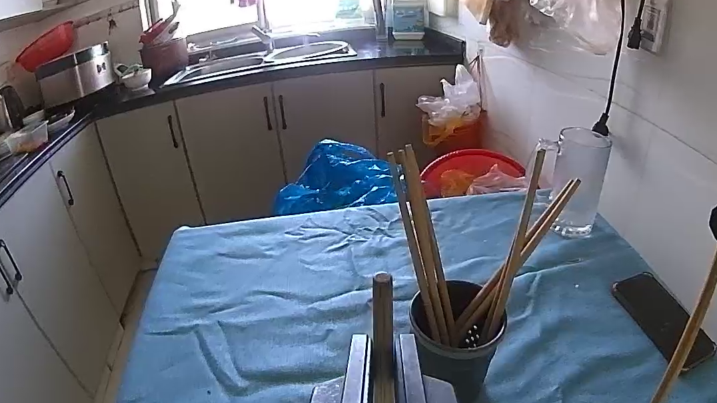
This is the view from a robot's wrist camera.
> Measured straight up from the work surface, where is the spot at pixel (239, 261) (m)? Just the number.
0.000
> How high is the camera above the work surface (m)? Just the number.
0.342
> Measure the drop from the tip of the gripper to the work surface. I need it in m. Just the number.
0.237
